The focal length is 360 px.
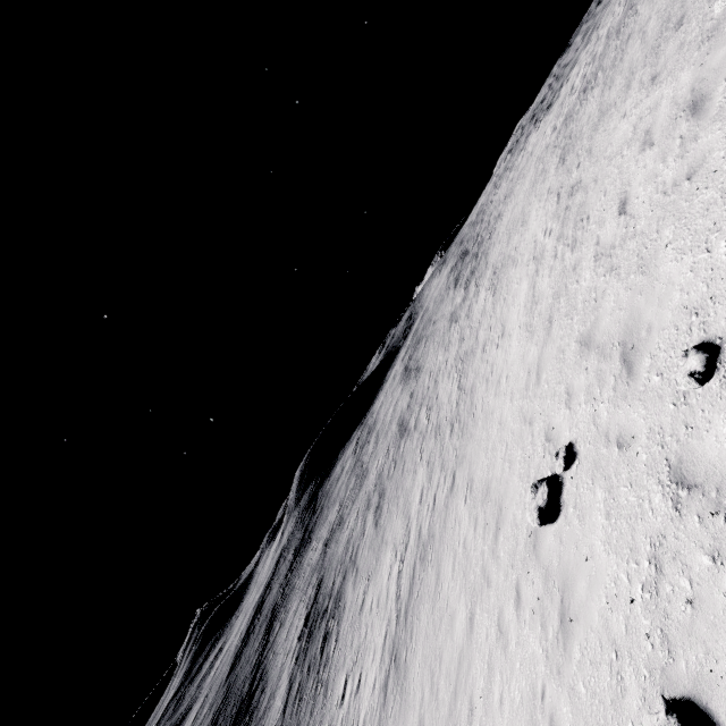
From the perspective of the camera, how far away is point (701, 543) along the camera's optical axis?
3.66 m

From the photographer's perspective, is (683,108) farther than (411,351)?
No

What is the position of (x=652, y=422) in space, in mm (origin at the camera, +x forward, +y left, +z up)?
(4863, -3883, -798)

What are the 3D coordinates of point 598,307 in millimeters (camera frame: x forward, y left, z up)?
(7500, -4863, 1137)

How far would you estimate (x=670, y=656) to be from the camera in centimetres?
368

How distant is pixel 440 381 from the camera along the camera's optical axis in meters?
27.5

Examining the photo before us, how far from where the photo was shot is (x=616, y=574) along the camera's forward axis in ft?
15.8

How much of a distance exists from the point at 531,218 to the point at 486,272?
8529mm

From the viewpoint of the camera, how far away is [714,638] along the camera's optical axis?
328cm

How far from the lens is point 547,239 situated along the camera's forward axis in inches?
536

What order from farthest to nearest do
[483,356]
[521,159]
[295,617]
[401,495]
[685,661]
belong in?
[295,617]
[521,159]
[401,495]
[483,356]
[685,661]

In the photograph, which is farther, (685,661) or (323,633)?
(323,633)

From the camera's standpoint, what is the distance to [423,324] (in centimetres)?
5788

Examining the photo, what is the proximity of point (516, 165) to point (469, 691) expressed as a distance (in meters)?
48.9

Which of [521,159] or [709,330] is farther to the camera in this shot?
[521,159]

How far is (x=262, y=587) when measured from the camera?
78.6 m

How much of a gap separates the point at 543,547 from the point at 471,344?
16318mm

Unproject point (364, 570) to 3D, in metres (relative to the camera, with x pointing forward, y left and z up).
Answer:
(28.62, -0.13, -16.33)

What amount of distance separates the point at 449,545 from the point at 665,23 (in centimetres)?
1658

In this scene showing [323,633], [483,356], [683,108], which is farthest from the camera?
[323,633]

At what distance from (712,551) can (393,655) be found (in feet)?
60.1

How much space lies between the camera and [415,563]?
18.0m

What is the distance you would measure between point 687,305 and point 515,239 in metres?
17.8
